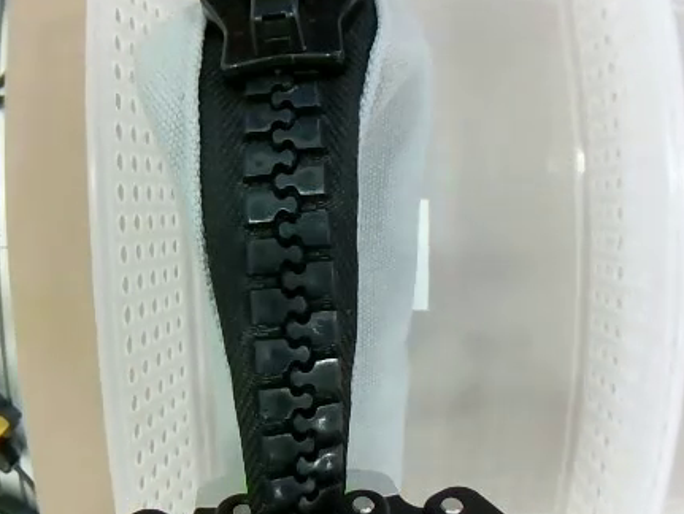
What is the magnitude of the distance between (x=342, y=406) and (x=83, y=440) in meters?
0.25

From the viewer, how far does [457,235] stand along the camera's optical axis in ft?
0.85

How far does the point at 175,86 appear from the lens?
9.9 centimetres

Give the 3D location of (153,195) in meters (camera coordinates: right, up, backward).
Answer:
(-0.081, 0.027, -0.238)

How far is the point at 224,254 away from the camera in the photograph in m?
0.09

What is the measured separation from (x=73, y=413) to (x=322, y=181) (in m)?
0.26

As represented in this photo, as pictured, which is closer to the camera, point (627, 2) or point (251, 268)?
point (251, 268)

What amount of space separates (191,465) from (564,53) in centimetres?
27.0

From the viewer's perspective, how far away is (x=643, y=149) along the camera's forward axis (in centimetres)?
20.2

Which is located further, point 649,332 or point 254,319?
point 649,332

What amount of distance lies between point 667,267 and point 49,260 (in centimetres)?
28.9

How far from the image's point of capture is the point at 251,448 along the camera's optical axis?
0.304ft

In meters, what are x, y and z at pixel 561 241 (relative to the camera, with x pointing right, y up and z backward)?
(0.102, 0.008, -0.256)

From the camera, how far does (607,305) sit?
0.772ft

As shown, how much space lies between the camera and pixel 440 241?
0.853ft

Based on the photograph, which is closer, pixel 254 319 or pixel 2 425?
pixel 254 319

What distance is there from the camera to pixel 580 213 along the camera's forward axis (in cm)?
25.3

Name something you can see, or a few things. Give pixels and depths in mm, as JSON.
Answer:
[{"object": "black zipper", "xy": [278, 256], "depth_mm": 90}]
